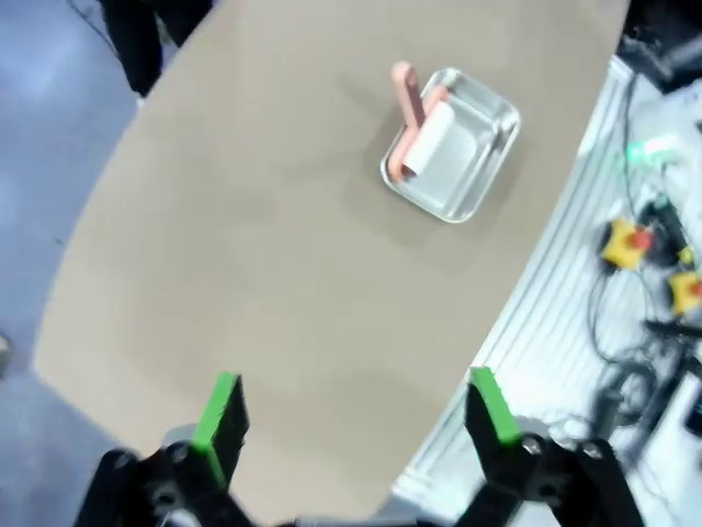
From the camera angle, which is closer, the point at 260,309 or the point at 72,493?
the point at 260,309

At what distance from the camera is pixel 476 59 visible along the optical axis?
516 mm

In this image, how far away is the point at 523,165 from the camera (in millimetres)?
519

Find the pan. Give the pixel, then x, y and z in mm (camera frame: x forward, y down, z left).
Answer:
[452, 144], at (514, -171, -139)

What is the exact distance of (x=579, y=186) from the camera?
67.3cm

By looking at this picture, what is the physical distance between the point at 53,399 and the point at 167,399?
141.1cm

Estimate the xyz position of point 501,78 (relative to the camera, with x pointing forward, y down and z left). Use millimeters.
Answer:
(517, -284, -225)

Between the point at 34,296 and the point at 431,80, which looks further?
the point at 34,296

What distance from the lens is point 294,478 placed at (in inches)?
20.43

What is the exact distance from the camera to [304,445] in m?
0.517

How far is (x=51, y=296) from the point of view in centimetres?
49.6

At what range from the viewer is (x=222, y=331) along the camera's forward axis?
508mm

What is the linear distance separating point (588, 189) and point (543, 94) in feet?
0.838

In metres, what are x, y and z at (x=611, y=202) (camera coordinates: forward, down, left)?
(0.678, -0.135, -0.528)

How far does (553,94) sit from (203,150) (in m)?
0.525

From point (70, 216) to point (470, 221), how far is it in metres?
1.592

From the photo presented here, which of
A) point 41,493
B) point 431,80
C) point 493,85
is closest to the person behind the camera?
point 431,80

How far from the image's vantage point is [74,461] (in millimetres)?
1360
